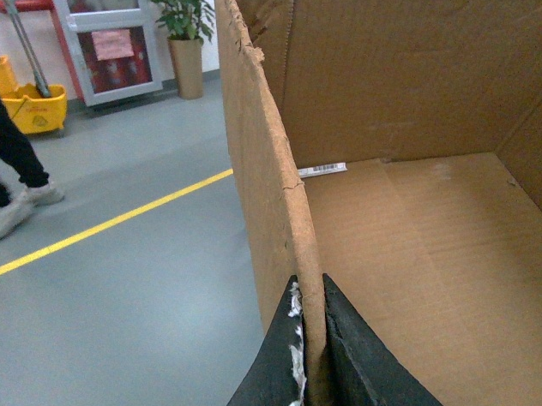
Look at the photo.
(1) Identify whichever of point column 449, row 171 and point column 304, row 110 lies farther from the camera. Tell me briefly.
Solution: Farther: point column 449, row 171
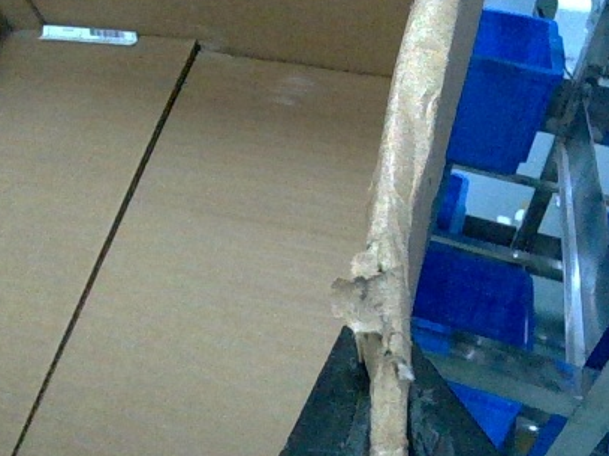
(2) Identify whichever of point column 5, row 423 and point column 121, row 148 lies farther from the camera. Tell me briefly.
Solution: Farther: point column 121, row 148
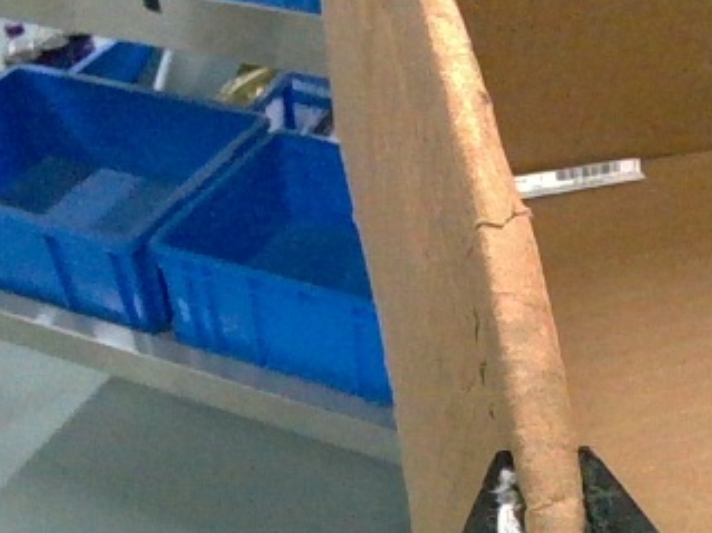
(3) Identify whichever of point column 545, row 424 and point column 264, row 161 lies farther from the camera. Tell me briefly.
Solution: Farther: point column 264, row 161
